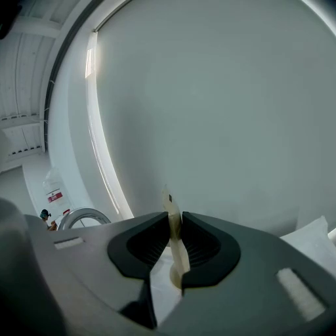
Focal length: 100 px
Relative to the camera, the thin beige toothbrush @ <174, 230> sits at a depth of 9.9cm.
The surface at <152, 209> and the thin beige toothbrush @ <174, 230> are 36.4cm apart.
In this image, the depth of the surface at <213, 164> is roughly 27.1cm.
